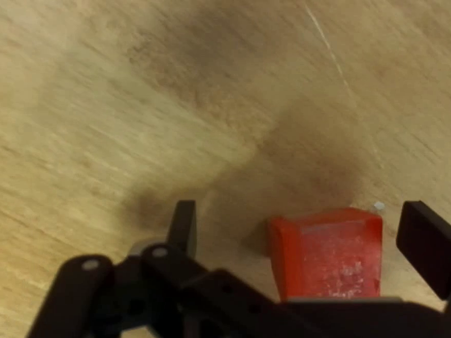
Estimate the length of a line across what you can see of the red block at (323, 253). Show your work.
Real span: about 4.7 cm
Opposite edges: (269, 255), (382, 251)
Span in pixels = sqrt((382 - 269)^2 + (255 - 251)^2) = 113 px
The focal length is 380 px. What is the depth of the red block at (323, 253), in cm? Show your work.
Distance = focal length * real span / span in pixels = 380 * 4.7 / 113 = 15.8 cm
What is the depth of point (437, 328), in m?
0.076
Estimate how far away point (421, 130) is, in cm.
16.6
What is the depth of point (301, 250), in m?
0.149
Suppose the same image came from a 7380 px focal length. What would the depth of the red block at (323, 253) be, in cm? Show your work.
Distance = focal length * real span / span in pixels = 7380 * 4.7 / 113 = 307.0 cm
